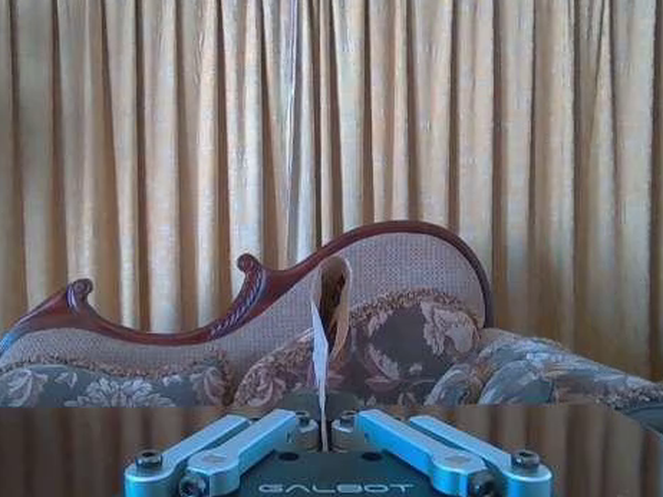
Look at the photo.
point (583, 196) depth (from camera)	2.53 m
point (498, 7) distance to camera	2.50 m
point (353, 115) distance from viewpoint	2.43 m
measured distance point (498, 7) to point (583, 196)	0.89 m
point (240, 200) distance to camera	2.36 m
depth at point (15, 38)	2.29 m
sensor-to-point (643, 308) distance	2.50 m
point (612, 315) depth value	2.53 m
